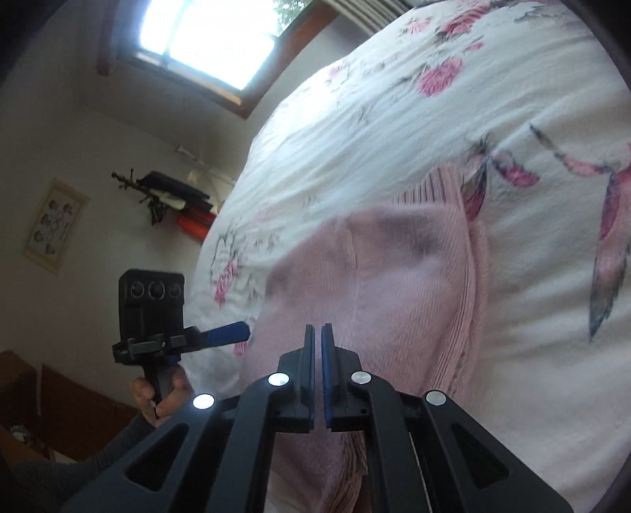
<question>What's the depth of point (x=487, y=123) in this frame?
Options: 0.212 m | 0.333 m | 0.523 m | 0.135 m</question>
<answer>0.135 m</answer>
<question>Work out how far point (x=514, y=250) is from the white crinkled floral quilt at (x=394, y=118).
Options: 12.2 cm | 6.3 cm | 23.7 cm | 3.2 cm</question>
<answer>23.7 cm</answer>
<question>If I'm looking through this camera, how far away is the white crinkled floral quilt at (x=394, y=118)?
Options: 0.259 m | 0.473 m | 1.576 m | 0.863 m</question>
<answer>0.259 m</answer>
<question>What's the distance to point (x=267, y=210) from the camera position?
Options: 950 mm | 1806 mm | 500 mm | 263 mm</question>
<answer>500 mm</answer>
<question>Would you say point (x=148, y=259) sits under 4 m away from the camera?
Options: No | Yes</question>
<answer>Yes</answer>
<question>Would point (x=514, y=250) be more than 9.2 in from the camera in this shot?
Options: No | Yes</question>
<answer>No</answer>
